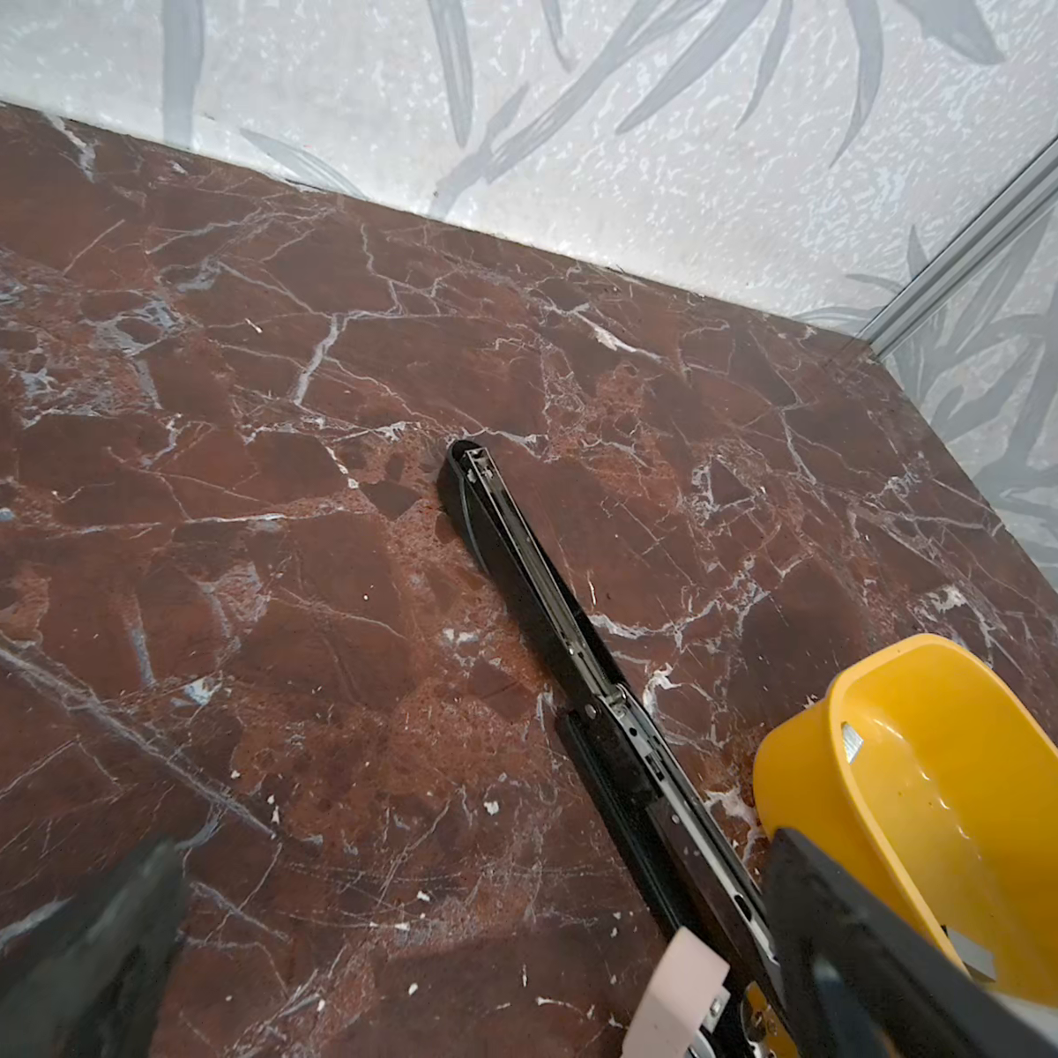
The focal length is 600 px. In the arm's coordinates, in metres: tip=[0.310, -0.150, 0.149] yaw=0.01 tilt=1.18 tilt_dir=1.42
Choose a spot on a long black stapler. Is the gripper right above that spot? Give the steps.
Long black stapler: pixel (543, 587)
Where the gripper would land: (304, 960)
Gap right in the image ≈ 0.085 m
Gap up in the image ≈ 0.138 m
Image right, in the arm's axes = (cos(yaw), sin(yaw)) = (cos(0.01), sin(0.01)) = (1.000, 0.010)
Image up, in the arm's axes = (-sin(yaw), cos(yaw)) = (-0.010, 1.000)
Move = gap right × image right + gap up × image up = 0.085 × (1.000, 0.010) + 0.138 × (-0.010, 1.000) = (0.084, 0.139) m
Goal = tip + move = (0.310, -0.150) + (0.084, 0.139) = (0.394, -0.011) m
Distance to move = √(0.084² + 0.139²) = 0.162 m
Lined up (within 0.02 m)? 0.162 ≥ 0.02, so no
